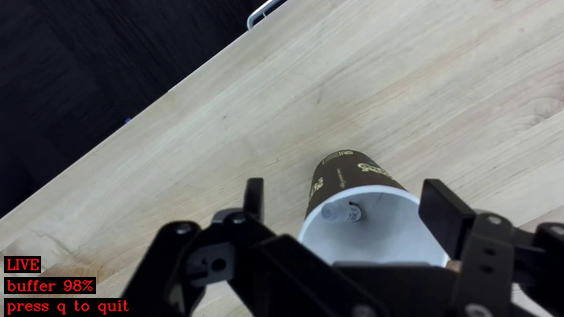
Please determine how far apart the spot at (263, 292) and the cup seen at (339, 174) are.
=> 13 cm
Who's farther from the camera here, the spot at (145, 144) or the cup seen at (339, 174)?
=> the spot at (145, 144)
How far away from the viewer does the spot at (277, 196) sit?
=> 30 cm
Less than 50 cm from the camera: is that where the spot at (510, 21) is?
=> yes
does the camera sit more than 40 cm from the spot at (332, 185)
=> no
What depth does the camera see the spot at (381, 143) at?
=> 28 cm
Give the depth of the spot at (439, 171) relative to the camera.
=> 29 cm
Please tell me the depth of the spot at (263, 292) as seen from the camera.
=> 10 cm
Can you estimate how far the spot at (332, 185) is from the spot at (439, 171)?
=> 14 cm
